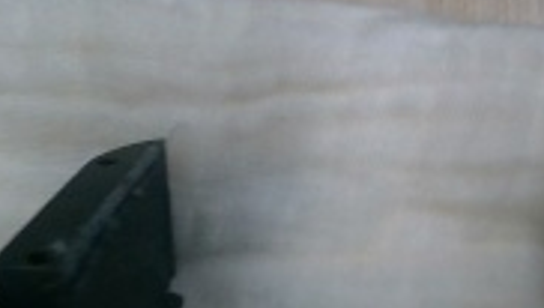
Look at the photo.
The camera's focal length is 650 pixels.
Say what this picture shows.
It is a blurry close view of a pale, creased, cloth-like surface with a dark gripper part at the lower left.

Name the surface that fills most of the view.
A pale, wrinkled cloth-like surface

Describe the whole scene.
A pale greyish-white surface that looks like wrinkled cloth fills most of the blurry view. A dark, angular part, probably the gripper's, juts in at the lower left, and a strip of light brown shows at the top right.

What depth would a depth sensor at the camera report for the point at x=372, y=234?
11.0 centimetres

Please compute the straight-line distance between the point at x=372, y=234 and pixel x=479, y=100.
3.2 centimetres

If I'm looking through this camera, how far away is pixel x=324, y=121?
11.7 centimetres

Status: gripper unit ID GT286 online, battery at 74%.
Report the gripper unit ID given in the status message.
The gripper unit ID is GT286.

